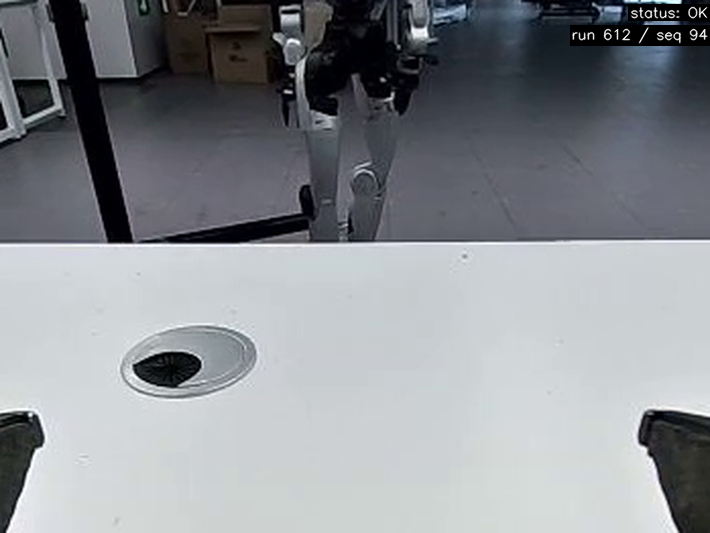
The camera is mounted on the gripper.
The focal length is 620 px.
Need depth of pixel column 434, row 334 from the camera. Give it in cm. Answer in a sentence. Pixel column 434, row 334 sits about 29.4 centimeters away.
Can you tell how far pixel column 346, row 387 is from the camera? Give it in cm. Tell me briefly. Depth: 25.5 centimeters.
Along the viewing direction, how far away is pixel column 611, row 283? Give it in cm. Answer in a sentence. Its depth is about 33.5 centimeters.
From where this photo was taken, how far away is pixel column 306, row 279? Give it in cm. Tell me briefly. About 34.8 centimeters.
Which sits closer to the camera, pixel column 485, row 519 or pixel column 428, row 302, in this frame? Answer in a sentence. The nearer one is pixel column 485, row 519.
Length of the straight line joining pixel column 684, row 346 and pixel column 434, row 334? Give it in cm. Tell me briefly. Around 11.2 centimeters, point to point.
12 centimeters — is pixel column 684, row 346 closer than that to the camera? No
